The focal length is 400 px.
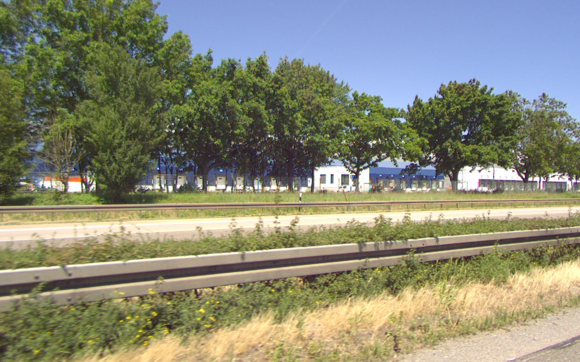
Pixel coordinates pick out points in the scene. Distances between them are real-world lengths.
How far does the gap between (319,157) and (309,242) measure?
1701 inches

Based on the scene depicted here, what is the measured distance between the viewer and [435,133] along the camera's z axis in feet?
190

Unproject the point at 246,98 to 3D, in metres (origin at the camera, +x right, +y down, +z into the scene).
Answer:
(-3.64, -6.75, 33.80)

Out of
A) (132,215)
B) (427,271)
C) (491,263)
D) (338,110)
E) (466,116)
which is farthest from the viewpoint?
(466,116)

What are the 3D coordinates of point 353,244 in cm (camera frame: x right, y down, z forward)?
(72, 69, 457)

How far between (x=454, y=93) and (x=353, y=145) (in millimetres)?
21388

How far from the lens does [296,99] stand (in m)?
41.5

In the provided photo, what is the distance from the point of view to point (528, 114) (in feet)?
216

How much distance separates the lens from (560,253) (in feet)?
23.3

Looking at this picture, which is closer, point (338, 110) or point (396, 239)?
point (396, 239)

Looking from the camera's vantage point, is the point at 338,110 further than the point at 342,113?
Yes

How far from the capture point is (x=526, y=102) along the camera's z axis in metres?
74.1

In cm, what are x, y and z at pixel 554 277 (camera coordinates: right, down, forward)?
(390, 136, 602)

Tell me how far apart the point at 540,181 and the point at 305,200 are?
186 ft

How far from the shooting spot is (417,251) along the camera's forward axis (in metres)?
5.13

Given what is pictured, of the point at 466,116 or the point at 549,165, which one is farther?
the point at 549,165

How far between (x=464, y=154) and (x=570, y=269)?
52.5 metres

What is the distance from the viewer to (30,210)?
9.35m

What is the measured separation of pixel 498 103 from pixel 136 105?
50.6m

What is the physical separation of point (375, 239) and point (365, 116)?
45819 mm

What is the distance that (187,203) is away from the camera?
2213cm

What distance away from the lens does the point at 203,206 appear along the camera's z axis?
84.3 ft

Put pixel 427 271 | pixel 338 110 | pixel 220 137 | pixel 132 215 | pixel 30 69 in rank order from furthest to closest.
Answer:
pixel 338 110
pixel 220 137
pixel 30 69
pixel 132 215
pixel 427 271
